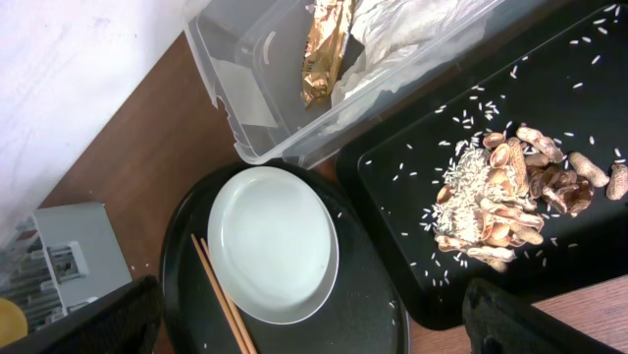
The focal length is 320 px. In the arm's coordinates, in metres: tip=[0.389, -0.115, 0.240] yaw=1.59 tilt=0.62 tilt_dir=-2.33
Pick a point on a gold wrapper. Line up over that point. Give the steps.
Gold wrapper: pixel (328, 35)
Going straight down, the gripper lands at: (425, 209)
Offset right in the image ≈ -0.088 m
Offset up in the image ≈ 0.172 m
Image right, in the arm's axes = (cos(yaw), sin(yaw)) = (cos(1.59), sin(1.59)) = (-0.019, 1.000)
Image up, in the arm's axes = (-sin(yaw), cos(yaw)) = (-1.000, -0.019)
Move = offset right × image right + offset up × image up = -0.088 × (-0.019, 1.000) + 0.172 × (-1.000, -0.019) = (-0.170, -0.091) m
Target = tip + move = (0.389, -0.115) + (-0.170, -0.091) = (0.219, -0.206) m
Distance to move = √((-0.170)² + (-0.091)²) = 0.193 m
Lined up to begin with (within 0.02 m)? 0.193 ≥ 0.02, so no
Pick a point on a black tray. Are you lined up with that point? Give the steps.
Black tray: pixel (559, 108)
Going straight down, the gripper lands at: (425, 209)
Offset right in the image ≈ 0.107 m
Offset up in the image ≈ 0.091 m
Image right, in the arm's axes = (cos(yaw), sin(yaw)) = (cos(1.59), sin(1.59)) = (-0.019, 1.000)
Image up, in the arm's axes = (-sin(yaw), cos(yaw)) = (-1.000, -0.019)
Move = offset right × image right + offset up × image up = 0.107 × (-0.019, 1.000) + 0.091 × (-1.000, -0.019) = (-0.093, 0.105) m
Target = tip + move = (0.389, -0.115) + (-0.093, 0.105) = (0.296, -0.010) m
Distance to move = √((-0.093)² + 0.105²) = 0.140 m
Lined up (within 0.02 m)? 0.140 ≥ 0.02, so no
